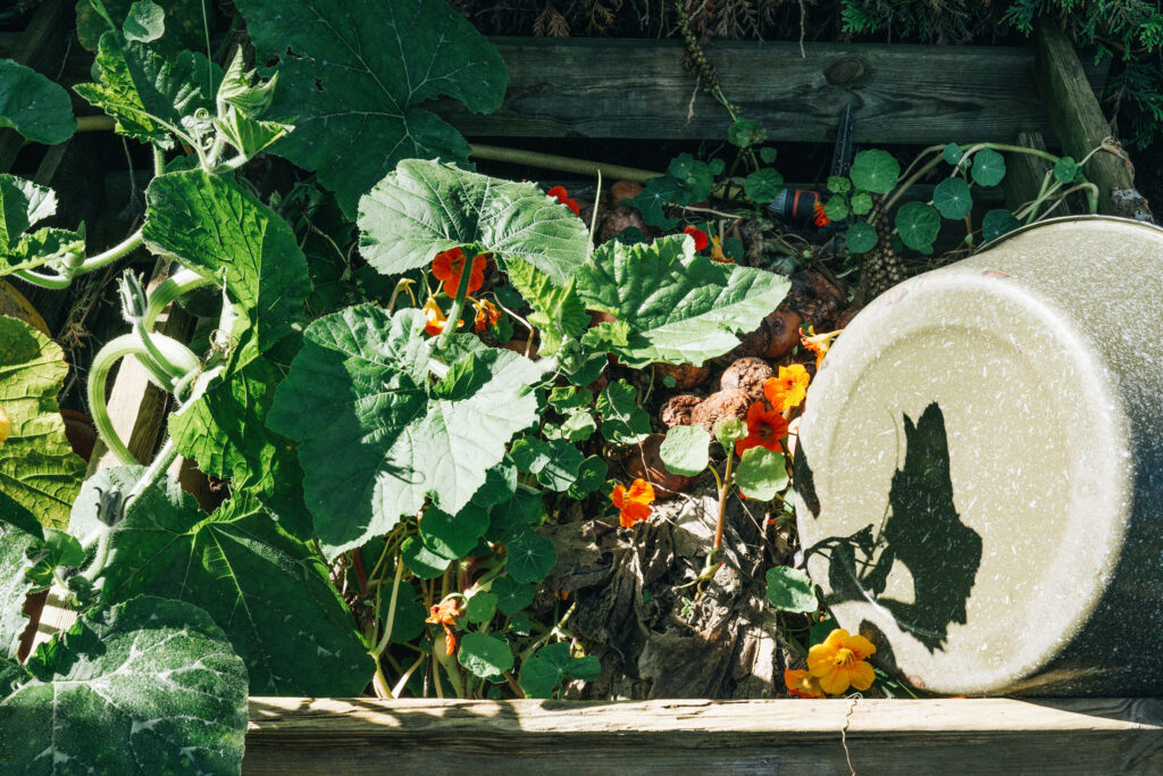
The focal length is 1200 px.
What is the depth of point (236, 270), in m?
0.91
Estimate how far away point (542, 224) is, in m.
1.00
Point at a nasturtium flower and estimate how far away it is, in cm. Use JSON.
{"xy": [841, 662], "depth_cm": 98.1}
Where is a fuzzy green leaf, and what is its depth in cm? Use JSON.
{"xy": [672, 300], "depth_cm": 99.6}
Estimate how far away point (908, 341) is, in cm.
98.9
